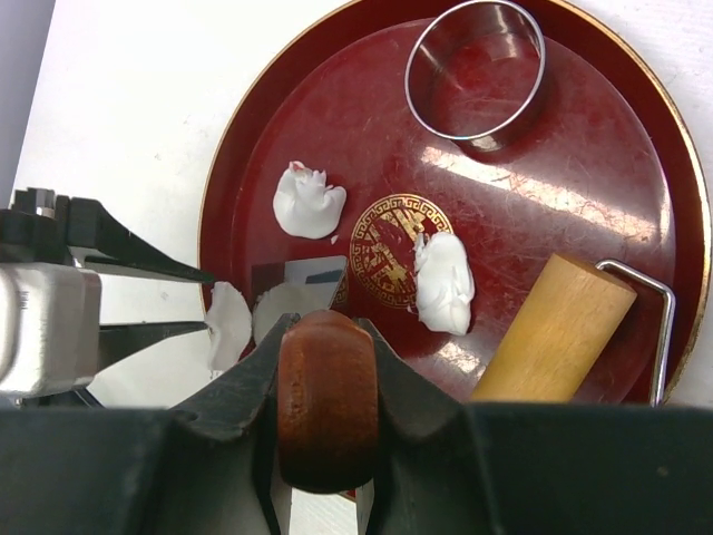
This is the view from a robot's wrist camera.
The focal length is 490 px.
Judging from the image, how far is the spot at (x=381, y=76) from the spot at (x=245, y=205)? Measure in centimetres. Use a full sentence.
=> In the real scene, the spot at (x=381, y=76) and the spot at (x=245, y=205) are separated by 13.6 centimetres, point to point.
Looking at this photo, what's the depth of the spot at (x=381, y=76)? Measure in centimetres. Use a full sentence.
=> The camera is separated from the spot at (x=381, y=76) by 30.4 centimetres.
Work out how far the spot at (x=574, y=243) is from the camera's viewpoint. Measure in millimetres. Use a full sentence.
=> Measured from the camera, the spot at (x=574, y=243) is 251 millimetres away.
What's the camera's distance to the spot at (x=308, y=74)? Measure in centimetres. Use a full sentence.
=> The range from the camera to the spot at (x=308, y=74) is 33.1 centimetres.
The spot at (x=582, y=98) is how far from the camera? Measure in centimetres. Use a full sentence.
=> Looking through the camera, the spot at (x=582, y=98) is about 24.8 centimetres away.
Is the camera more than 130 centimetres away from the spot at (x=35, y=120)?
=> no
